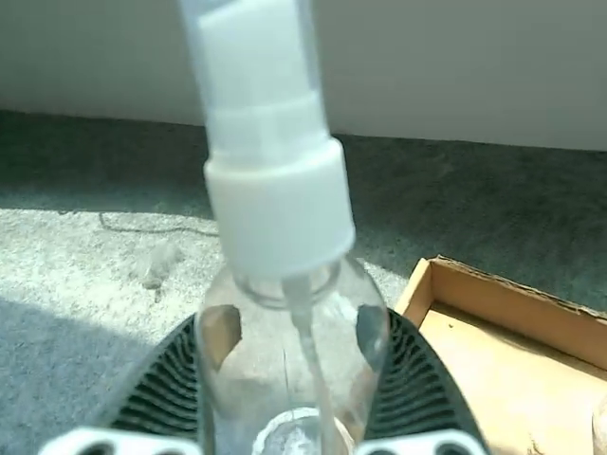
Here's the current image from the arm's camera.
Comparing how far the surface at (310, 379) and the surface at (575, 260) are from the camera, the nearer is the surface at (310, 379).
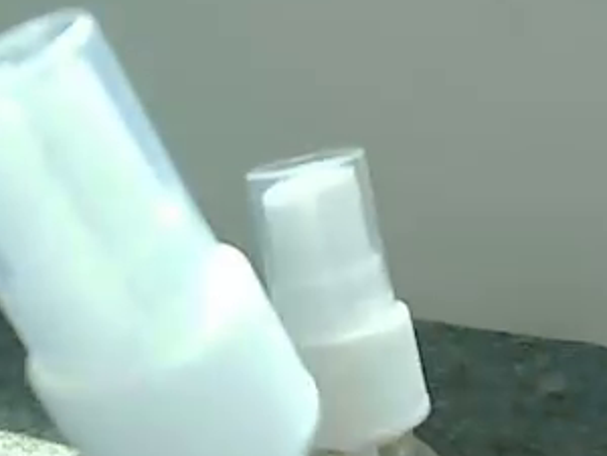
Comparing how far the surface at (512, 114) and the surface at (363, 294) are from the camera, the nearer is the surface at (363, 294).
